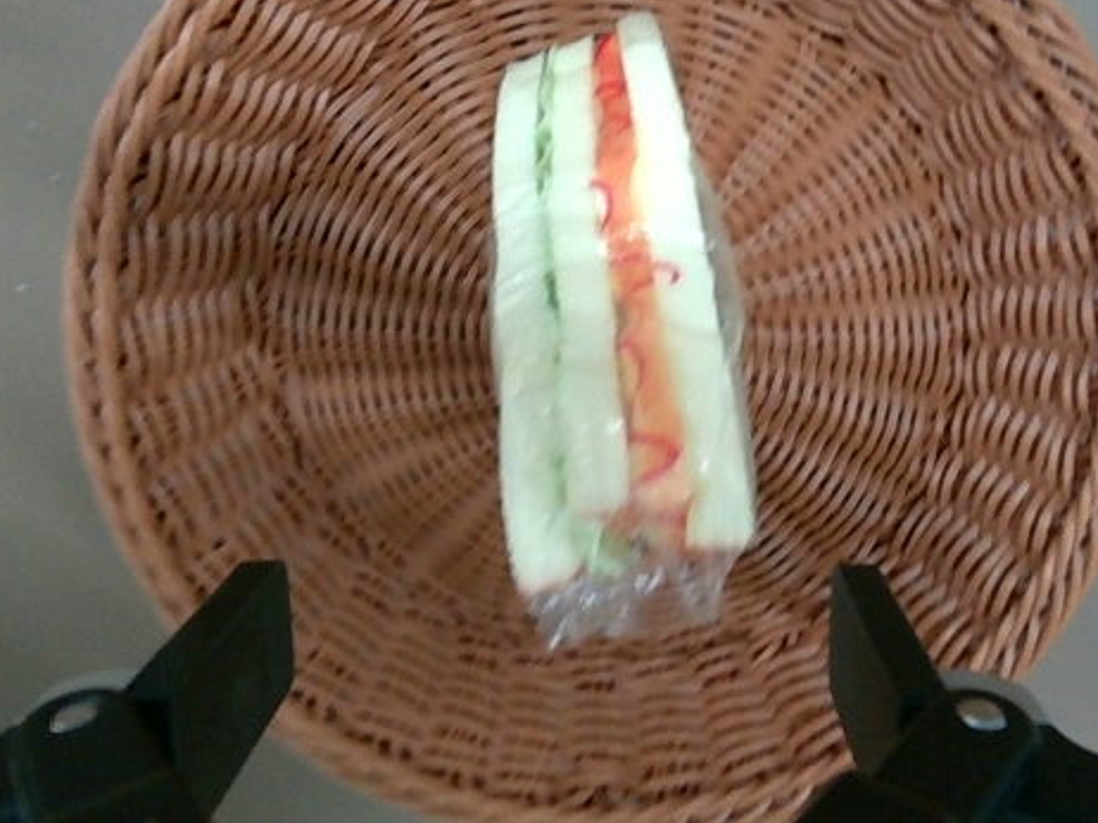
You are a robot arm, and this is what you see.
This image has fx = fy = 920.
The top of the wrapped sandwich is 13 cm above the table.
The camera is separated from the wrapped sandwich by 18 cm.
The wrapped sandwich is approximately 5 cm in width.
